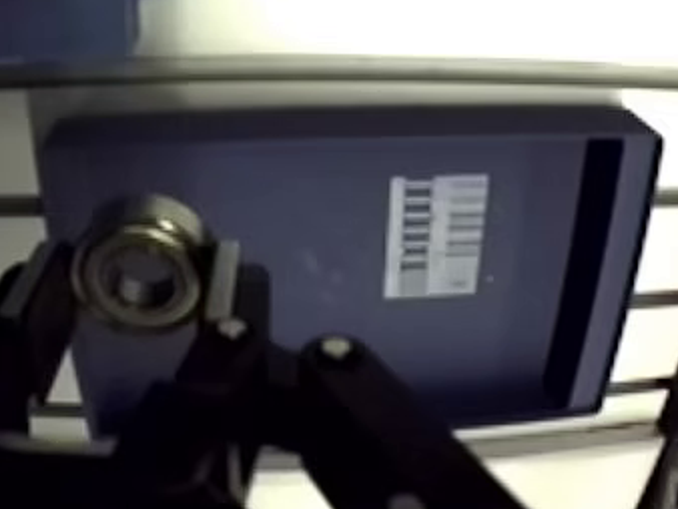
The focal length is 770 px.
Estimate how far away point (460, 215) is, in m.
0.275
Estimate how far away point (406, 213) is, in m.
0.274
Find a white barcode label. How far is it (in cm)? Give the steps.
Location: (436, 205)
Edge pixels: (388, 233), (483, 239)
Size in the image = √((483 - 388)² + (239 - 233)²) = 95 px
Actual size ≈ 3.6 cm
Distance from the camera = focal length × actual size / size in the image = 770 × 3.6 / 95 = 29.2 cm
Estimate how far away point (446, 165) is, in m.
0.266
